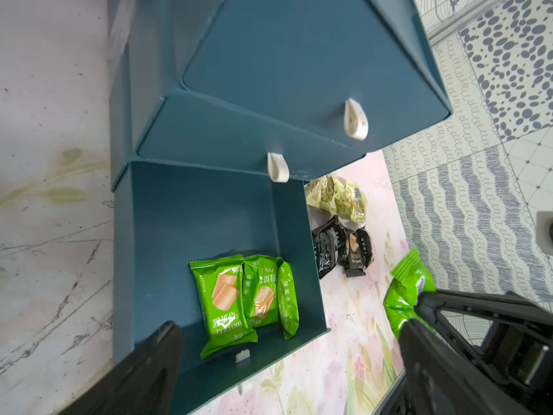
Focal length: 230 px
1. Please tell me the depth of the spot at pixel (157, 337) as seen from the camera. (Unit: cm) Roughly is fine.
It's 9 centimetres away.
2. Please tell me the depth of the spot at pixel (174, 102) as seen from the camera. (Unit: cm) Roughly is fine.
It's 11 centimetres away.
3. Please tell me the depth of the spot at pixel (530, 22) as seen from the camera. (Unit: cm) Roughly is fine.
It's 50 centimetres away.
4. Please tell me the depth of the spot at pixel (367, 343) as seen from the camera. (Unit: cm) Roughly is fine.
It's 39 centimetres away.
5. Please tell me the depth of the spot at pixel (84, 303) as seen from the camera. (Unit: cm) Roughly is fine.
It's 18 centimetres away.
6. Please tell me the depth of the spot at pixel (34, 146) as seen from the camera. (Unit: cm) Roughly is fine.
It's 19 centimetres away.
